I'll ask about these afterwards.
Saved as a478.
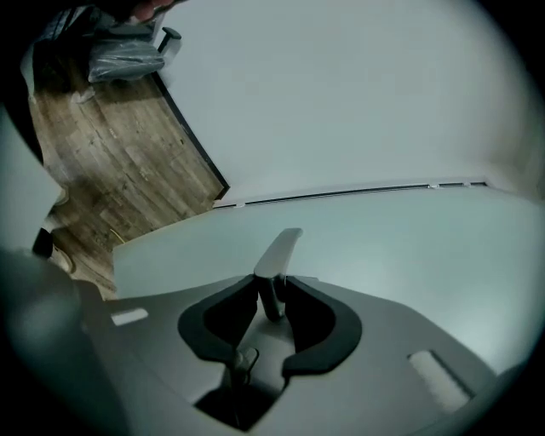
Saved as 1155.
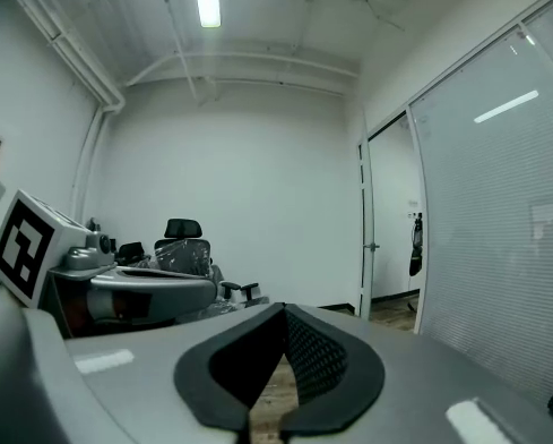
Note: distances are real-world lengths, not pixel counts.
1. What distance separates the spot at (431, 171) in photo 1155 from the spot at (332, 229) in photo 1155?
approx. 134.2cm
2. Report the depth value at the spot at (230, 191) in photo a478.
approx. 115.8cm
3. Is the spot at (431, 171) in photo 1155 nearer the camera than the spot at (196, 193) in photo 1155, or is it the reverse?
the spot at (431, 171) in photo 1155
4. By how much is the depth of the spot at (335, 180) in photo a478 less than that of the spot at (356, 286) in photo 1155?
126.7cm
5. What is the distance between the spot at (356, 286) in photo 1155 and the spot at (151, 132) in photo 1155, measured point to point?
approx. 348.7cm
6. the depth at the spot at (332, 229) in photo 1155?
approx. 217.9cm
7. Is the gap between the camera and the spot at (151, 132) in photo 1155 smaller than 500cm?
yes
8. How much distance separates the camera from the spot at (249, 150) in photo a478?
approx. 86.6cm
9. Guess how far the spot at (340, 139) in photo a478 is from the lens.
approx. 64.3cm
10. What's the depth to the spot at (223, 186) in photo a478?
approx. 118.8cm
